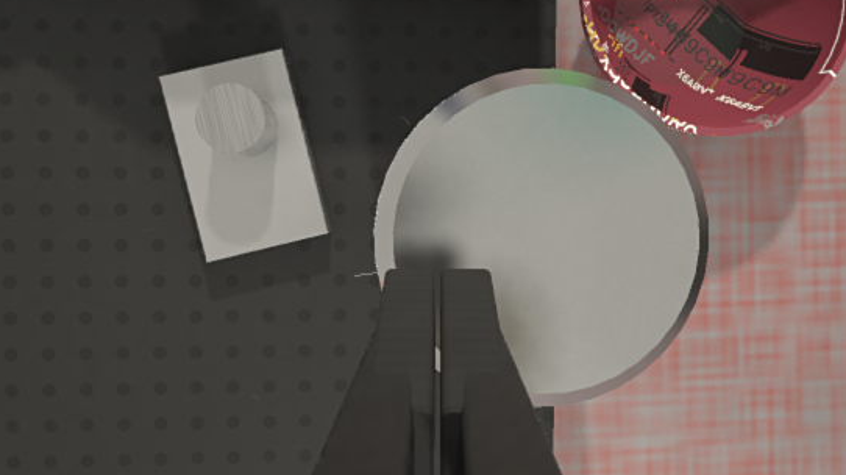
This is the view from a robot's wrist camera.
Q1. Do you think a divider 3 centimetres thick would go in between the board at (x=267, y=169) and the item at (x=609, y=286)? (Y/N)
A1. N

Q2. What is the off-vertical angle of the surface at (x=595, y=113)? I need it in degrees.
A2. about 90 degrees

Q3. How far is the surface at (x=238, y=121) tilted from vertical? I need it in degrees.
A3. about 90 degrees

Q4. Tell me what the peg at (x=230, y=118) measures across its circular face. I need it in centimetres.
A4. about 2 centimetres

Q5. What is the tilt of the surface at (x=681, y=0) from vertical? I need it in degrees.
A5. about 90 degrees

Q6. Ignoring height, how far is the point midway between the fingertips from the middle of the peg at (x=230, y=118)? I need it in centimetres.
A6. about 7 centimetres

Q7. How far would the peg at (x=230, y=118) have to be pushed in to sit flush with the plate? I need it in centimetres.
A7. about 2 centimetres

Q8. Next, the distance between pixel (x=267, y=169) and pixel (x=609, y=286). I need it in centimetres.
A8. about 14 centimetres

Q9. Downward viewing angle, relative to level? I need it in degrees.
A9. about 86 degrees

